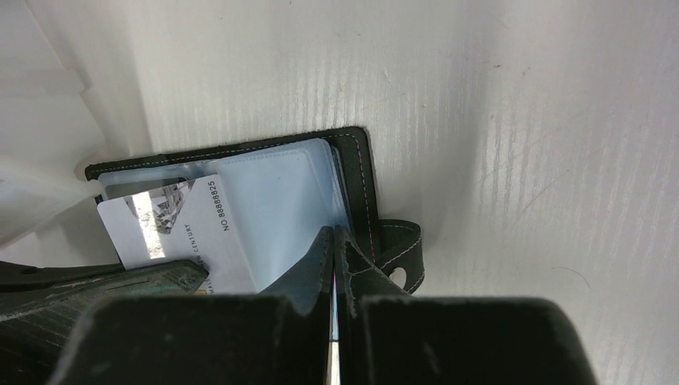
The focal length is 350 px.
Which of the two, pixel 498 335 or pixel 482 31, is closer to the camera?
pixel 498 335

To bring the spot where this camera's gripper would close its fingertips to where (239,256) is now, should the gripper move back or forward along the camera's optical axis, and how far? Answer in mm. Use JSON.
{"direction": "forward", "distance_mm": 19}

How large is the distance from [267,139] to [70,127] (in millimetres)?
101

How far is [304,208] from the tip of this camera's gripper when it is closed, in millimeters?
17

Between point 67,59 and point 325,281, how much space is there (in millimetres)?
186

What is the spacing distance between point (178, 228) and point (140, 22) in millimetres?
96

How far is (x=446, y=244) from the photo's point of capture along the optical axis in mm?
145

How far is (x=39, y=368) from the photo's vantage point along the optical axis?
15.1 centimetres

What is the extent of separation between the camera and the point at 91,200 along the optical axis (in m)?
0.202

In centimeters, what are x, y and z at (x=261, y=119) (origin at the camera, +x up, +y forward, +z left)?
(3.3, 15.4, 3.4)

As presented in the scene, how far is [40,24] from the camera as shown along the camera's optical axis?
175 mm

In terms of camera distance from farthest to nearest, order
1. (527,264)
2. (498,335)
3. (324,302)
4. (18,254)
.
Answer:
1. (18,254)
2. (527,264)
3. (324,302)
4. (498,335)

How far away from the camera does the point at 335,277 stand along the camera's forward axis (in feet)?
0.328

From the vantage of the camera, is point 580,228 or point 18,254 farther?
point 18,254

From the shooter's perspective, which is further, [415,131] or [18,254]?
[18,254]

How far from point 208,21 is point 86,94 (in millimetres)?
86

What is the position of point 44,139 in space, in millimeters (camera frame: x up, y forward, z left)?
(24, 153, 131)

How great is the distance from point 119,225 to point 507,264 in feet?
0.555

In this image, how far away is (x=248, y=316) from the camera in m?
0.033

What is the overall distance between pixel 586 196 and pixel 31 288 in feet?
0.758

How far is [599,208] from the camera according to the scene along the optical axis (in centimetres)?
12.4

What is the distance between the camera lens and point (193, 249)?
16.5 centimetres

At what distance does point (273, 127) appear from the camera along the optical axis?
153 millimetres

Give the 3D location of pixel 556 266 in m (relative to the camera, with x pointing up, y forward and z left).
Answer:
(-0.028, 0.134, -0.086)

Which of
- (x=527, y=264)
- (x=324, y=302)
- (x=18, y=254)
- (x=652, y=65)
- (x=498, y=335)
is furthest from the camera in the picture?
(x=18, y=254)

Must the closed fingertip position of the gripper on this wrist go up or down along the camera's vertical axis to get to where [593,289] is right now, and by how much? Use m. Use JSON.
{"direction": "down", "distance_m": 0.020}

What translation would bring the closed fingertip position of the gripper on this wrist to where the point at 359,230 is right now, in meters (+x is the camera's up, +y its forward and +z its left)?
(0.001, -0.001, -0.011)
